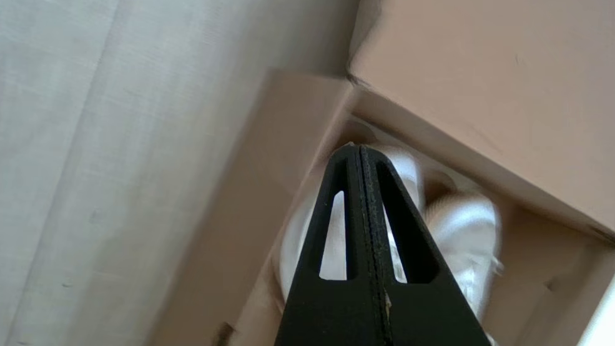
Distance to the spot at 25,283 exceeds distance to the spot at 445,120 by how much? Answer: Approximately 2.1 inches
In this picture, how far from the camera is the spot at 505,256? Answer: Approximately 16.6 inches
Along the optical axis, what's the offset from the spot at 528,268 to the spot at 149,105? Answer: Approximately -4.0 inches
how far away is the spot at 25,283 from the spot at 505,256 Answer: Approximately 16.9 inches
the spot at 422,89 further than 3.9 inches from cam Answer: Yep
